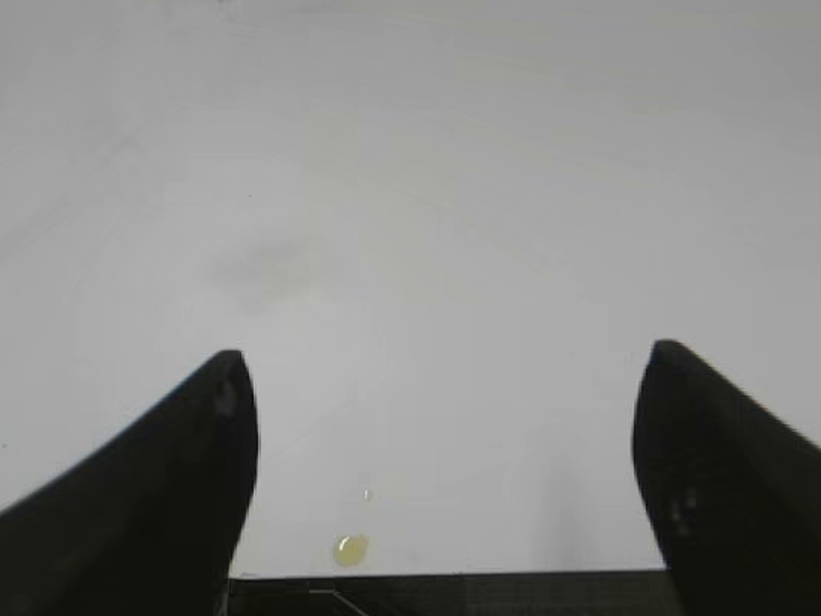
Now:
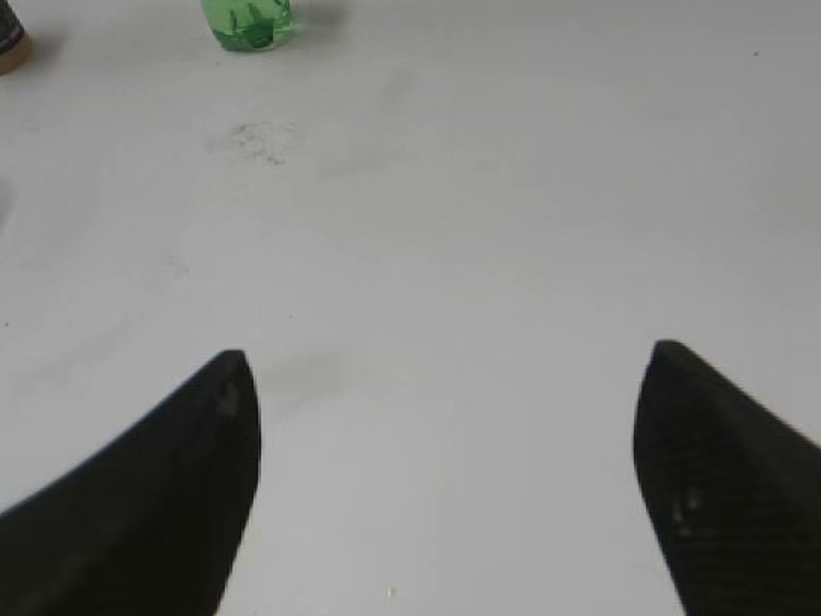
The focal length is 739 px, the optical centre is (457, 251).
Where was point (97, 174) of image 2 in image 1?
[9, 8]
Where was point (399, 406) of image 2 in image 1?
[373, 304]
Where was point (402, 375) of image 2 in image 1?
[376, 269]
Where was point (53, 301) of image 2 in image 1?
out of view
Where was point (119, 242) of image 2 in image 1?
[47, 100]
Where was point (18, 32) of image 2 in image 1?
out of view
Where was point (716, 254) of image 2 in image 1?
[723, 133]
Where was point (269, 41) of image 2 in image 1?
out of view
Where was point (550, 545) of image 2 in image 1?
[526, 450]
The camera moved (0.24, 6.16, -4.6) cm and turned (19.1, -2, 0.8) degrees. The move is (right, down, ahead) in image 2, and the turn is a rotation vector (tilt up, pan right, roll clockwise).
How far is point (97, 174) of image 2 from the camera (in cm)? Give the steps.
Same point in image 1: (9, 8)
Lens distortion: small
Without the rotation = (9, 8) rotated by (-19.1, 2, -0.8) degrees = (63, 270)
Parallax in y = 270 − 174 = 96 px
Pixels from centre = 270 − 251 = 19 px
Depth = (focal length × move down − pixels from centre × move ahead) ÷ parallax = (739 × 6.16 − 19 × (-4.6)) ÷ 96 = (4552.24 − (-87.4)) ÷ 96 = 4639.64 ÷ 96 = 48.3 cm
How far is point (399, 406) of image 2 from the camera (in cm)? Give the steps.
Same point in image 1: (373, 304)
Lens distortion: small
Without the rotation = (373, 304) rotated by (-19.1, 2, -0.8) degrees = (396, 568)
Parallax in y = 568 − 406 = 162 px
Pixels from centre = 568 − 251 = 317 px
Depth = (focal length × move down − pixels from centre × move ahead) ÷ parallax = (739 × 6.16 − 317 × (-4.6)) ÷ 162 = (4552.24 − (-1458.2)) ÷ 162 = 6010.44 ÷ 162 = 37.1 cm
